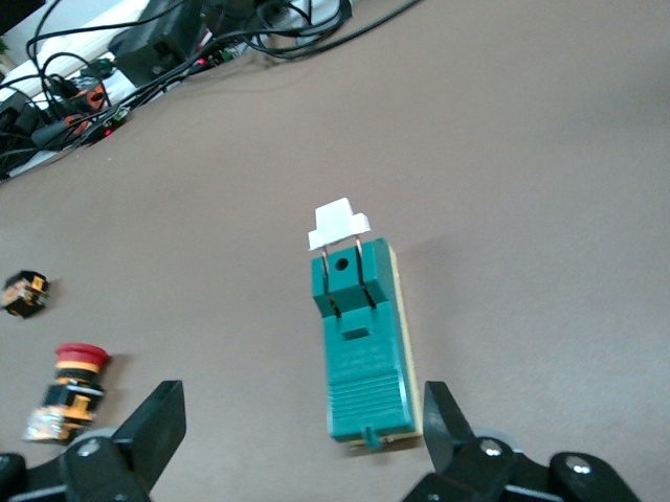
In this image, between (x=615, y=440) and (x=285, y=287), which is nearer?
(x=615, y=440)

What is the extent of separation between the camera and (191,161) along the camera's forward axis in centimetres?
47.5

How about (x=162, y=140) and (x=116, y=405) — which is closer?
(x=116, y=405)

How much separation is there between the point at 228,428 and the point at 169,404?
0.483 feet

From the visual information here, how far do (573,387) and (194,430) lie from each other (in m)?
0.235

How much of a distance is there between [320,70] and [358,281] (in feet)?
1.060

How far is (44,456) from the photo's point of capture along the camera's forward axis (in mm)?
325

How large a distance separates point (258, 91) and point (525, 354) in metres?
0.425

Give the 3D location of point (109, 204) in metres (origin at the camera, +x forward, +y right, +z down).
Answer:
(0.508, -0.288, -0.064)

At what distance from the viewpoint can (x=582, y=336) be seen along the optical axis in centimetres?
20.6

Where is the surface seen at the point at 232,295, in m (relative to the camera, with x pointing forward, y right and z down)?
(0.330, -0.085, 0.033)

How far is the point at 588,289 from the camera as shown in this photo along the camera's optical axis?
0.712 feet

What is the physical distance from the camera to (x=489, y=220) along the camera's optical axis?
265 millimetres

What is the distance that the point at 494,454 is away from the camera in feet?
0.334

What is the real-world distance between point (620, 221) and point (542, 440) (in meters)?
0.130

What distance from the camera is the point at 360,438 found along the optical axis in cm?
20.7

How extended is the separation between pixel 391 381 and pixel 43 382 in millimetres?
352

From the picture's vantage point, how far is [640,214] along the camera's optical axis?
0.225 meters

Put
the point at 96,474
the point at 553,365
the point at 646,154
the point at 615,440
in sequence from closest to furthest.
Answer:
the point at 96,474 → the point at 615,440 → the point at 553,365 → the point at 646,154

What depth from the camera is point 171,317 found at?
0.348 m

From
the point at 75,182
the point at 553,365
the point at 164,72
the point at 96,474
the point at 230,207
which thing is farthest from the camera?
the point at 164,72

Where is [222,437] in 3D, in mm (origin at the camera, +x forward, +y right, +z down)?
(265, -76, 120)

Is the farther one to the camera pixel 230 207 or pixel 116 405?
pixel 230 207
